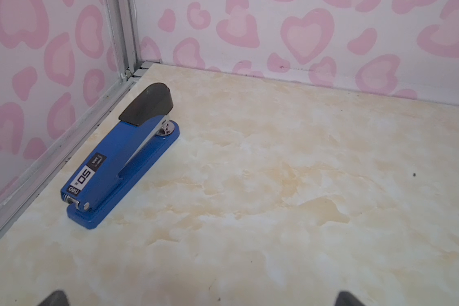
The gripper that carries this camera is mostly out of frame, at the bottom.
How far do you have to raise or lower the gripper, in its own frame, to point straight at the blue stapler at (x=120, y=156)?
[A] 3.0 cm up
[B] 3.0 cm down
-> [B] 3.0 cm down
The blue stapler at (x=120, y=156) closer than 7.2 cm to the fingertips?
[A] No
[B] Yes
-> [A] No
